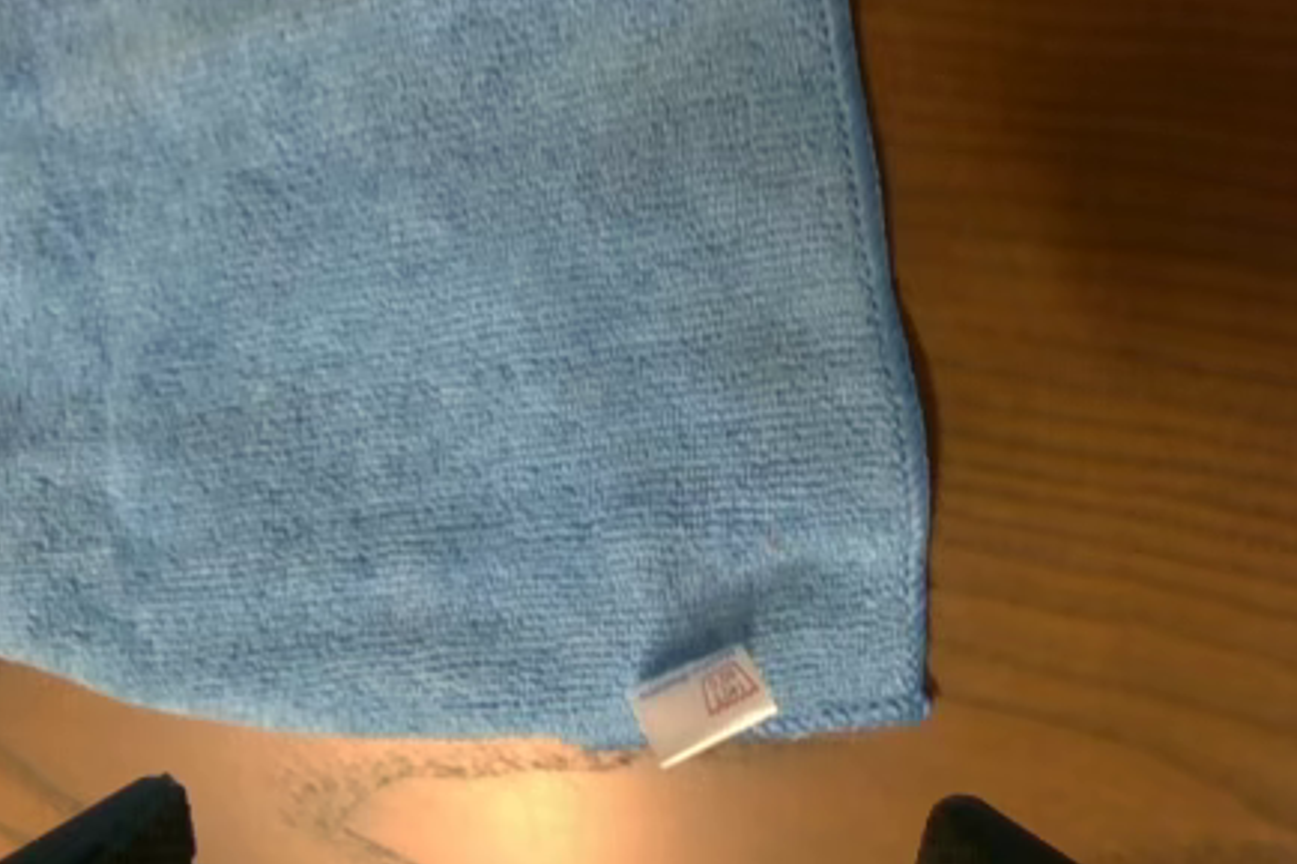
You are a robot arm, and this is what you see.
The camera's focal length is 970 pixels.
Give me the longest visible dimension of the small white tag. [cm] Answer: ~2.4 cm
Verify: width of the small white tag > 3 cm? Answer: no
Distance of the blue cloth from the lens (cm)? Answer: ~18.6 cm
